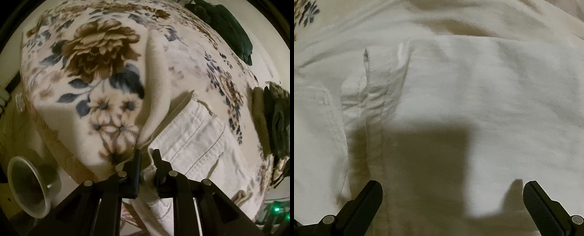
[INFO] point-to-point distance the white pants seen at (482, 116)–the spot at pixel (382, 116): 6.5 cm
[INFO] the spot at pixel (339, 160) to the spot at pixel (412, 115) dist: 8.1 cm
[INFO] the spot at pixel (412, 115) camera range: 11.2 cm
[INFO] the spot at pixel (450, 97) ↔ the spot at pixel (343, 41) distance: 10.4 cm
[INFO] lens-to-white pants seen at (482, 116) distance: 10.4 cm
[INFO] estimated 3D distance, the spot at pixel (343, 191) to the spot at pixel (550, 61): 19.3 cm
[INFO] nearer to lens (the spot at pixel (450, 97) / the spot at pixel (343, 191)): the spot at pixel (450, 97)
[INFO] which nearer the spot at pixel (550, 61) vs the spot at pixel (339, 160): the spot at pixel (550, 61)
